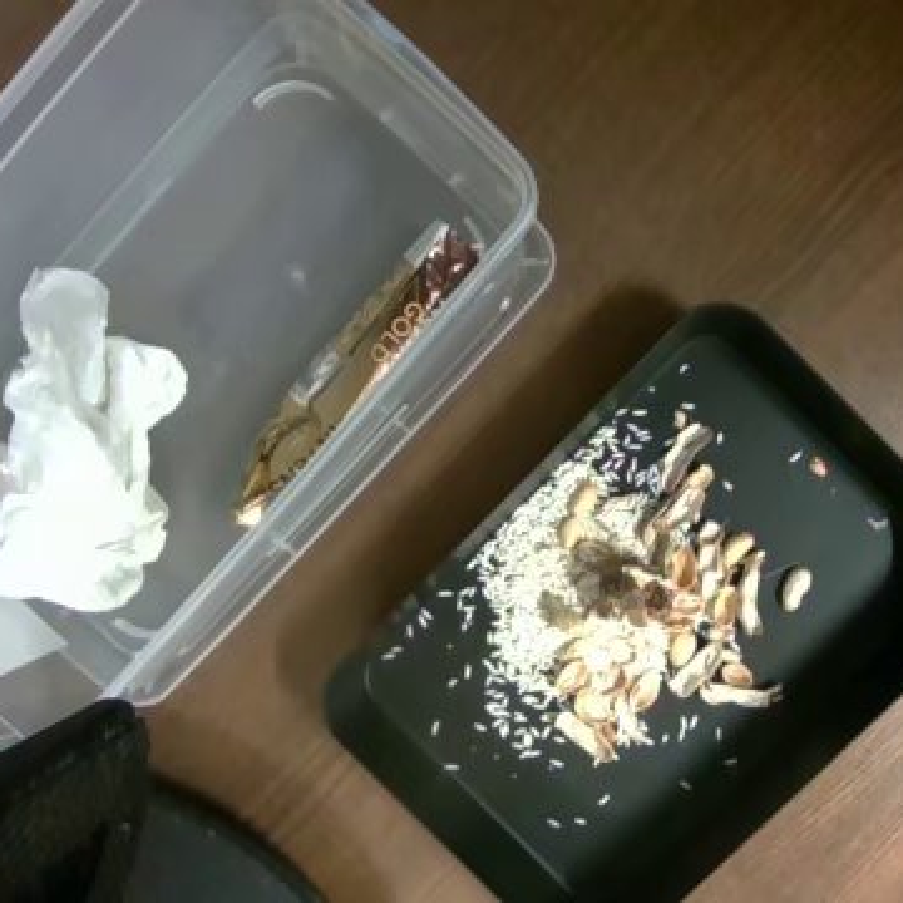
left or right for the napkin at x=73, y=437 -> left
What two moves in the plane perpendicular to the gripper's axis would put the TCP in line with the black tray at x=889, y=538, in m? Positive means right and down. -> [0.172, 0.131]
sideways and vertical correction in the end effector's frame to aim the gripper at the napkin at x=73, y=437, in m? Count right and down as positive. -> [-0.196, 0.068]
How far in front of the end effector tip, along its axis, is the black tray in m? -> 0.269
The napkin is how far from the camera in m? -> 0.346
